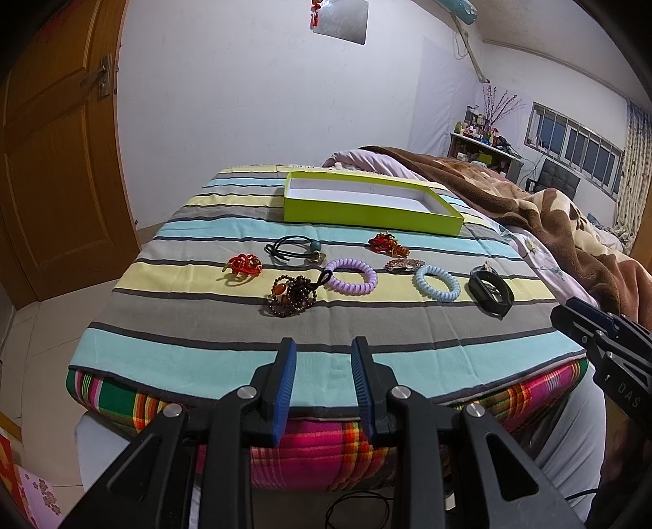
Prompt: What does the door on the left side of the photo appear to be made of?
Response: The door appears to be made of wood.

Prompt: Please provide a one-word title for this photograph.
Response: Accessories

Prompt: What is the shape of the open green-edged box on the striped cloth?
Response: Rectangular, with low sides

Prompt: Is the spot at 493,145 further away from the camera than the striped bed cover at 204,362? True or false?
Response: true

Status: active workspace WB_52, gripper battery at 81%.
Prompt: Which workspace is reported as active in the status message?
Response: The active workspace is reported as WB_52.

